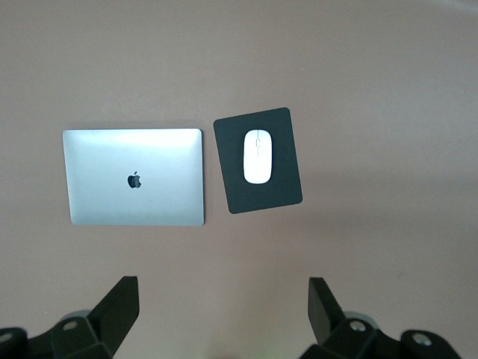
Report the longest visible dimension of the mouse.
Approximately 11.1 cm.
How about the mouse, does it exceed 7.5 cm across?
No.
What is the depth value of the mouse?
Approximately 59.0 cm.
